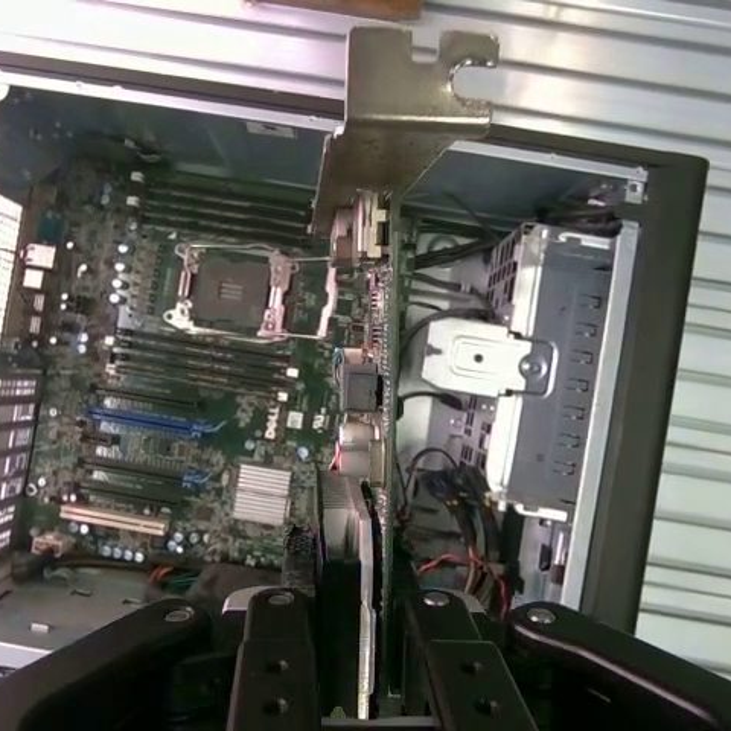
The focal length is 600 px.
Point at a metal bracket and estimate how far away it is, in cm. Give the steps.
Location: (474, 357)
Edges: (425, 349), (551, 370)
Size in pixels = √((551 - 425)² + (370 - 349)²) = 128 px
True size ≈ 8.6 cm
Distance from the camera = focal length · true size / size in pixels = 600 · 8.6 / 128 = 40.3 cm
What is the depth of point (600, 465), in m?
0.34
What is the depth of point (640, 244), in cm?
33.8
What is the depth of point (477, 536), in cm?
40.0
